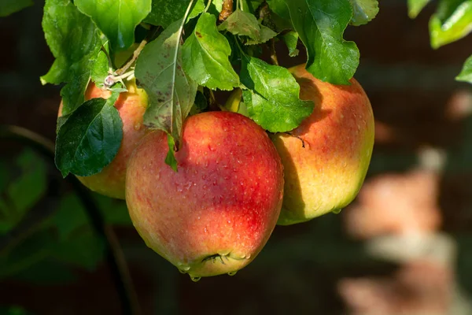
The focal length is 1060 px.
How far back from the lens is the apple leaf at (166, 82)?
The depth is 50.8 centimetres.
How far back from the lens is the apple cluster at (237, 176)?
It's 52.7 centimetres away.
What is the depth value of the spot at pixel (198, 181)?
It's 52.1 centimetres away.
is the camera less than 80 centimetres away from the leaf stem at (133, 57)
Yes.
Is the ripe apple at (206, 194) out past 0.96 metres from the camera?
No.
